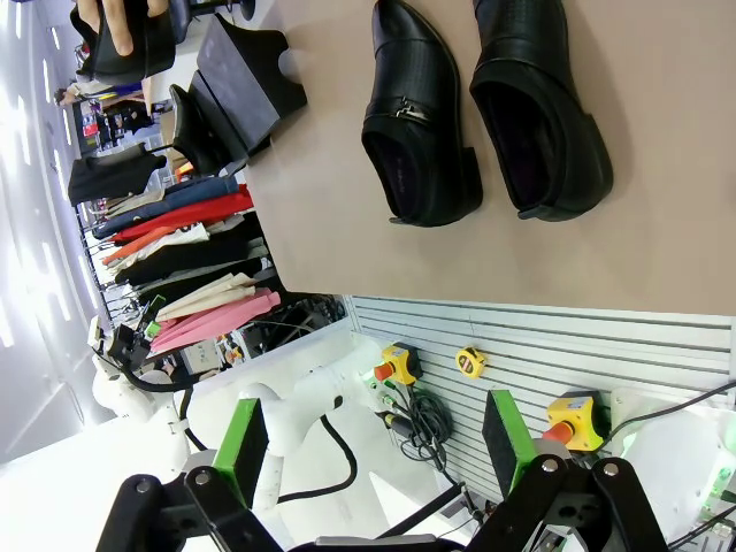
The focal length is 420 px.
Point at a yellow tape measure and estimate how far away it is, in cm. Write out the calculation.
Location: (472, 362)
Edges: (457, 352), (482, 371)
Size in pixels = √((482 − 457)² + (371 − 352)²) = 31 px
Actual size ≈ 6.1 cm
Depth = focal length × actual size / size in pixels = 420 × 6.1 / 31 = 82.6 cm
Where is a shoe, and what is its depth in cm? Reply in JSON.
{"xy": [579, 171], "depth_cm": 27.1}
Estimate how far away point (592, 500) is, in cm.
8.5
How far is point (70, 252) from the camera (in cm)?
426.4
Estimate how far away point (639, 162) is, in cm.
28.0
